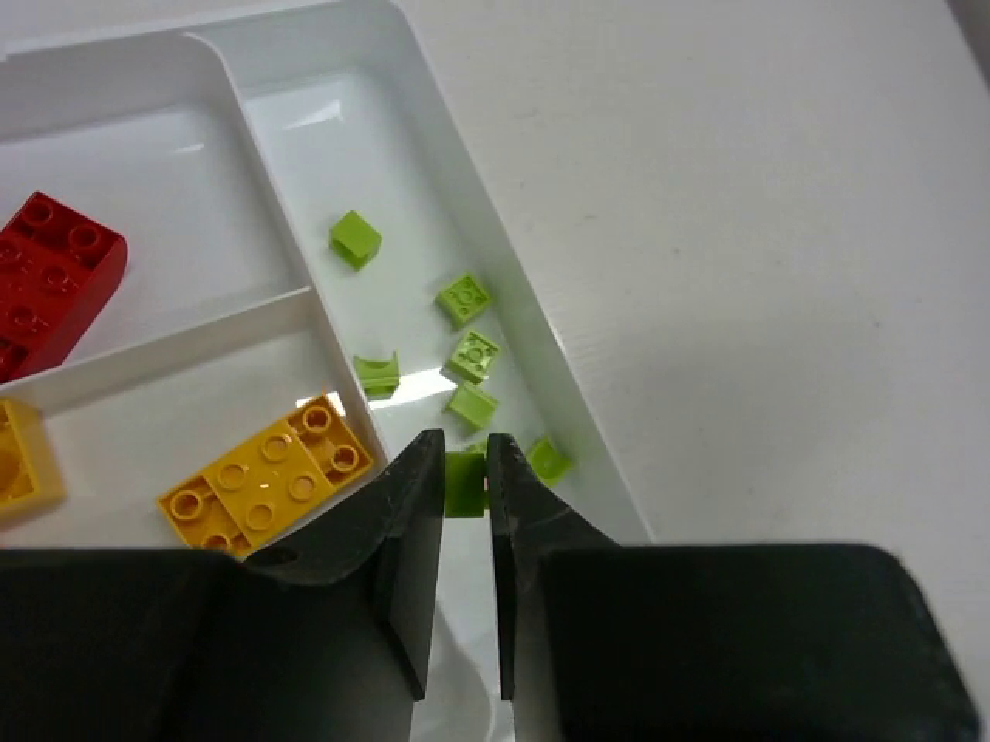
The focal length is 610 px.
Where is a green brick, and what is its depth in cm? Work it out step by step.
Location: (356, 240)
Edges: (336, 223), (373, 257)
Apparent size = sqrt((373 - 336)^2 + (257 - 223)^2) = 50 px
Actual size ≈ 1.9 cm
Depth = focal length * actual size / apparent size = 610 * 1.9 / 50 = 23.2 cm
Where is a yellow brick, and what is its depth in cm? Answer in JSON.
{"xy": [28, 472], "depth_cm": 18.1}
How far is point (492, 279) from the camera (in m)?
0.25
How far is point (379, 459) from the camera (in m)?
0.21
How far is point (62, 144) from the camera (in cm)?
22.3
